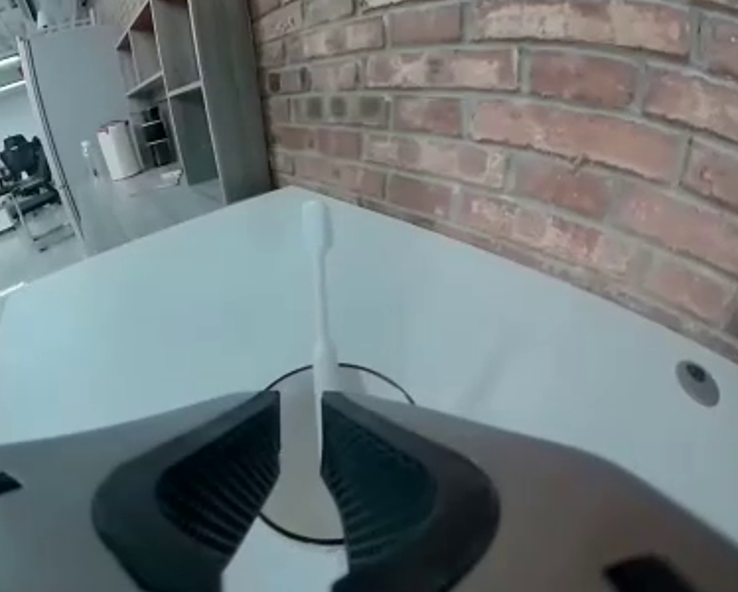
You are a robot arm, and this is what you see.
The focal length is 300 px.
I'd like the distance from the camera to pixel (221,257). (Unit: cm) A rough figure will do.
39cm
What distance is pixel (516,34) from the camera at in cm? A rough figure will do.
25cm
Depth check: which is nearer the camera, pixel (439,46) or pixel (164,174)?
Pixel (439,46)
